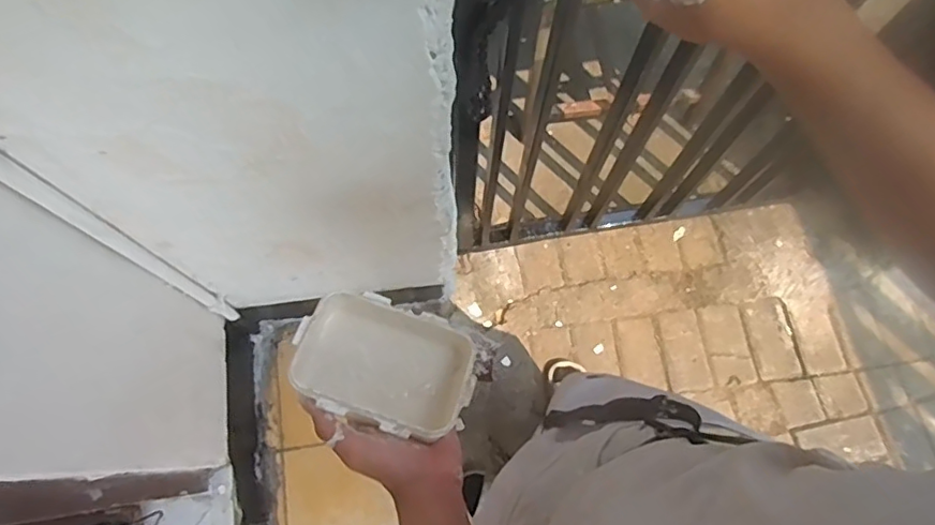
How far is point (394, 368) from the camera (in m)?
0.47
